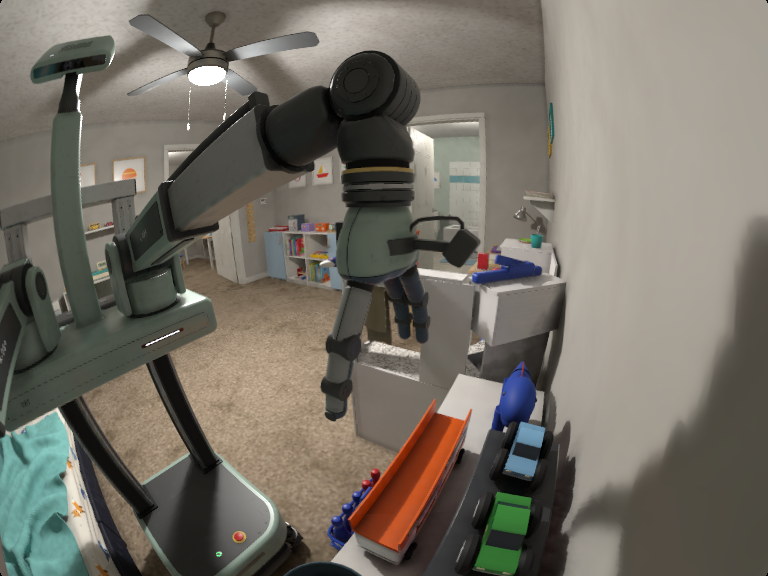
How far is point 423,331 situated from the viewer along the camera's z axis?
12.70 inches

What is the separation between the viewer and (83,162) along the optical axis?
164.7 centimetres

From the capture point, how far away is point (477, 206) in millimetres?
5537

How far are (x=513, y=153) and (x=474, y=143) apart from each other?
314.3cm

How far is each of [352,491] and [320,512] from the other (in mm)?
177

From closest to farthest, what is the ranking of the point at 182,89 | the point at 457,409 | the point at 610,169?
1. the point at 610,169
2. the point at 457,409
3. the point at 182,89

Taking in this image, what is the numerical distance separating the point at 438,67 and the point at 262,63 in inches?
61.90

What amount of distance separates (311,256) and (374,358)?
8.891 ft

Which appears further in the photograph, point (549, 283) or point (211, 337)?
point (211, 337)

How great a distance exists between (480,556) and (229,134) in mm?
486

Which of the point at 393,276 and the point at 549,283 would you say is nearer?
the point at 393,276

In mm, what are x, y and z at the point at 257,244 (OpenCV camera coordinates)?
(-1960, -674, 4142)

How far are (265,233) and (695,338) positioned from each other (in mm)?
4423

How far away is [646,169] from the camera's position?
201mm

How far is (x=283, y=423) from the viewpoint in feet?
4.76

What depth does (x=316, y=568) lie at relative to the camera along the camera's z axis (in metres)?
0.22

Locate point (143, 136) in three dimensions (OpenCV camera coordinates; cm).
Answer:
(-283.3, -178.5, 221.8)

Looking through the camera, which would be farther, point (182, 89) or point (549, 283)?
point (182, 89)

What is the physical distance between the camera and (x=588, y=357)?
1.321 ft

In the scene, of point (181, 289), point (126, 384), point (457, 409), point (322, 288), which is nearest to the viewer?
point (181, 289)

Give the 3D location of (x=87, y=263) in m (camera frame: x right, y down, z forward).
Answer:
(-0.666, -0.055, 0.399)

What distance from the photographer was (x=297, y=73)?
2.10 meters

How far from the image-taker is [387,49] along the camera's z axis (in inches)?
69.55
